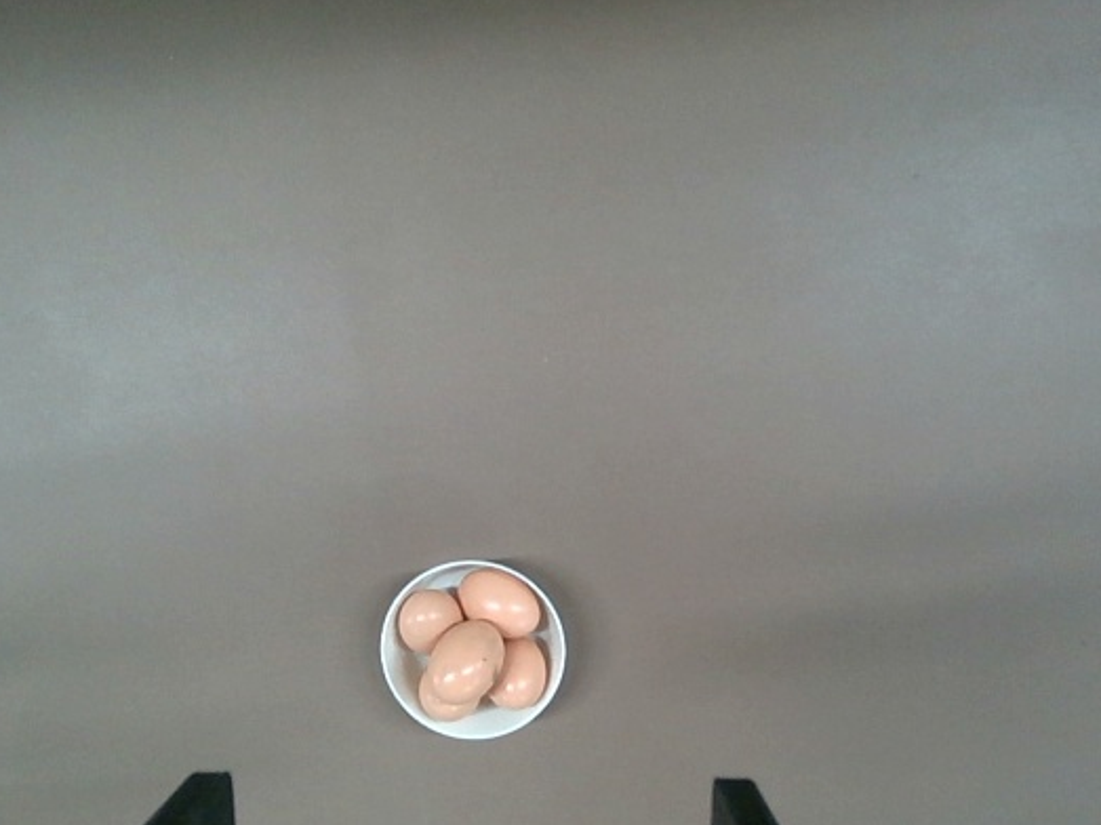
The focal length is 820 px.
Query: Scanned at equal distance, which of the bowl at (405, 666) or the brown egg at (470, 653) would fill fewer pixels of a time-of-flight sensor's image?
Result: the brown egg
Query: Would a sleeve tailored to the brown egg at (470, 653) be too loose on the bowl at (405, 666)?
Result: no
